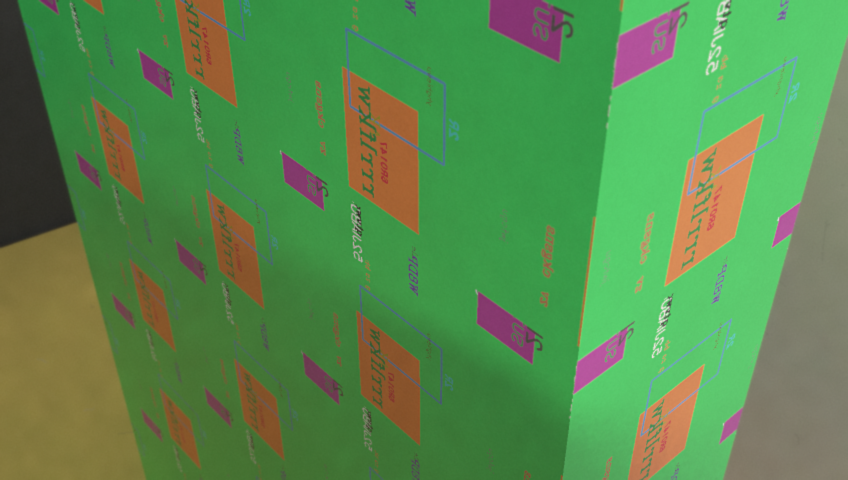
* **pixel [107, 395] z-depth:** 43 cm
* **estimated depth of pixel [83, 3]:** 23 cm
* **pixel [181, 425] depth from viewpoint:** 32 cm
